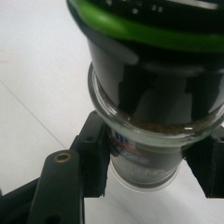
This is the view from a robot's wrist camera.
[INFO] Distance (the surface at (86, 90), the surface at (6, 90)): 10 cm
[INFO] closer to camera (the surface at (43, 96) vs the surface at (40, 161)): the surface at (40, 161)
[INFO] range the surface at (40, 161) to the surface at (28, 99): 8 cm
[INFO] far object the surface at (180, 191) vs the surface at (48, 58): the surface at (48, 58)
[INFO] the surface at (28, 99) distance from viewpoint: 24 cm
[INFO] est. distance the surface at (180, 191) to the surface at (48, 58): 23 cm
